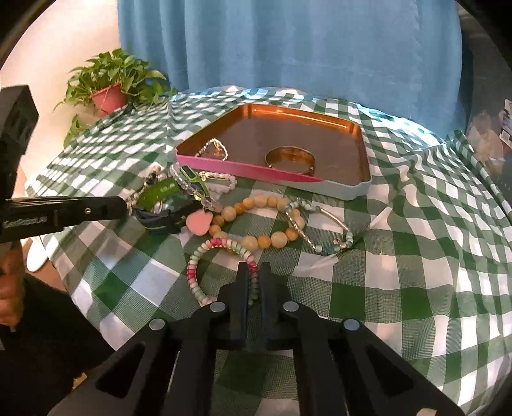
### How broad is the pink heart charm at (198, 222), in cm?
2.0 cm

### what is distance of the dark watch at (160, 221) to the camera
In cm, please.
14.4 cm

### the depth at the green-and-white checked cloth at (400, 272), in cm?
12.0 cm

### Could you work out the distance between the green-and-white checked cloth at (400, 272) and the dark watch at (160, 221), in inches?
7.7 in

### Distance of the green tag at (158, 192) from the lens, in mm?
150 mm

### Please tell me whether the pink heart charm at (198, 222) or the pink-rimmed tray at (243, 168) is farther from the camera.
the pink-rimmed tray

